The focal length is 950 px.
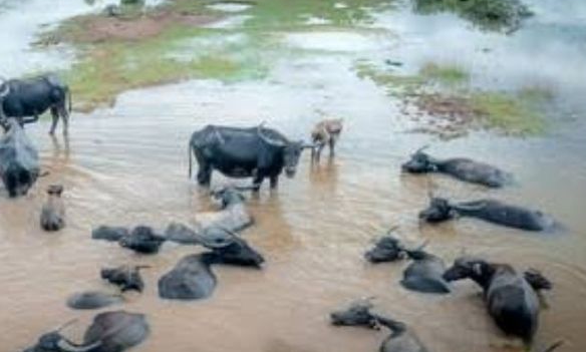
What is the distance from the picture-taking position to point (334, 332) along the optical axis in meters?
10.0

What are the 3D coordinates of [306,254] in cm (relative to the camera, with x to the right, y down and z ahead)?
(17, 98, 1189)

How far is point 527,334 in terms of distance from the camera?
9861 mm

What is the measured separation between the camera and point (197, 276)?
10786mm

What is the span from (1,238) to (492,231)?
6.44 meters

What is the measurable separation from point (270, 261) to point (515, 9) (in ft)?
58.5

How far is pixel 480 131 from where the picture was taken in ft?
54.8

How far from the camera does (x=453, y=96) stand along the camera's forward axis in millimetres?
18736

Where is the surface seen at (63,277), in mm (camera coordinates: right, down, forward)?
(-2720, 1202, 11153)

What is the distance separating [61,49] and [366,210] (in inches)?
476

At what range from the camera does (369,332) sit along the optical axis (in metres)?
9.98

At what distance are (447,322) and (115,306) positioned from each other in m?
3.62

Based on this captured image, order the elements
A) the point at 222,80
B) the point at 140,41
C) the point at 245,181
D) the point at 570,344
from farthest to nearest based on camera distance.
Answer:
the point at 140,41 → the point at 222,80 → the point at 245,181 → the point at 570,344

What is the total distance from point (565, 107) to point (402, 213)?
6.32 metres

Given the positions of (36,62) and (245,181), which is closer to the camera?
(245,181)

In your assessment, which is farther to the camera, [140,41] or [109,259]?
[140,41]

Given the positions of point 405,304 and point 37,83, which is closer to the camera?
point 405,304

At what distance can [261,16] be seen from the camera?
86.2 ft

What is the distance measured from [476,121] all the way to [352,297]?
7.35 metres

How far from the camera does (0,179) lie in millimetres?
14065

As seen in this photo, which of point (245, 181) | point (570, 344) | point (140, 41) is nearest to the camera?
point (570, 344)

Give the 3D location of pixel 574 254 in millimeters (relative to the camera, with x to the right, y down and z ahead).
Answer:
(3491, 973, 11911)

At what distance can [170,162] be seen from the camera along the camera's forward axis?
14.9m
